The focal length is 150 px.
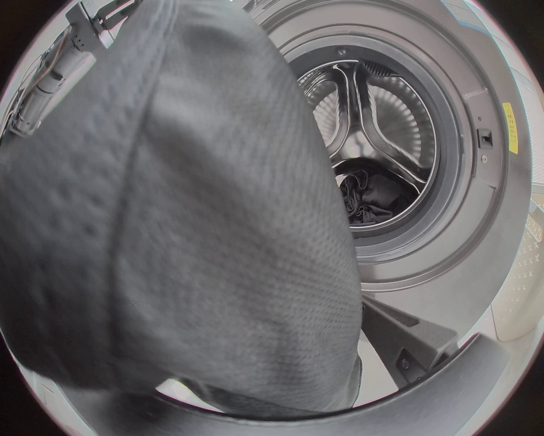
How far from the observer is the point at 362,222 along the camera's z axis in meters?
0.270

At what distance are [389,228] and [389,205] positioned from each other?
76 mm

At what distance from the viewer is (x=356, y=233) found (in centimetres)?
25.8

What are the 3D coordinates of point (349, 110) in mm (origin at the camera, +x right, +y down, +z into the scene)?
(216, -301, 328)

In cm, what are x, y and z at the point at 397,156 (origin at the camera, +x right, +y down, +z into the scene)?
(33.9, -16.4, 30.6)

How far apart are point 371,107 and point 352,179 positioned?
226 millimetres

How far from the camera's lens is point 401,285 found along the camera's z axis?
0.571 feet

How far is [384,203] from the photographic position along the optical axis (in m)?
0.256

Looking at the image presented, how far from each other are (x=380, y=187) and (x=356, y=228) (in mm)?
110

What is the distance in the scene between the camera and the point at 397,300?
0.605 feet

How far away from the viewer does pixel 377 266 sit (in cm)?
19.7

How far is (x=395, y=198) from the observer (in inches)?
9.62

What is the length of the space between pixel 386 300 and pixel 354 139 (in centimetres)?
40.7

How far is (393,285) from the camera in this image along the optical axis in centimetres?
18.5

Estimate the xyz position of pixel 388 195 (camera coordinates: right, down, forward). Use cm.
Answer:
(23.8, -4.5, 25.4)

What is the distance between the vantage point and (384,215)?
0.248 m
